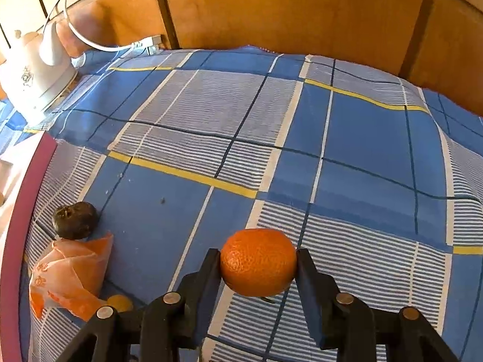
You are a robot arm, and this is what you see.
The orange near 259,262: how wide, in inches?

1.4in wide.

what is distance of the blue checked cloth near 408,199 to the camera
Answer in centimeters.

The camera is 16.7cm from the blue checked cloth near 408,199.

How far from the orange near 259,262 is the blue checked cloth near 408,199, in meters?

I get 0.147m.

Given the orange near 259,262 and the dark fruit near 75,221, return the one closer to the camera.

Going with the orange.

